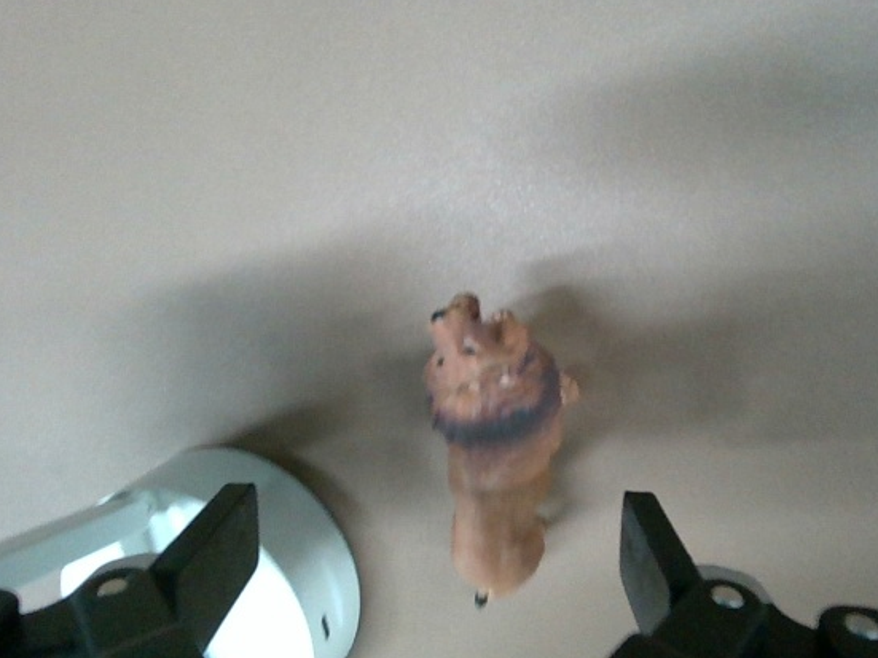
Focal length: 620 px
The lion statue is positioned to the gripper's right.
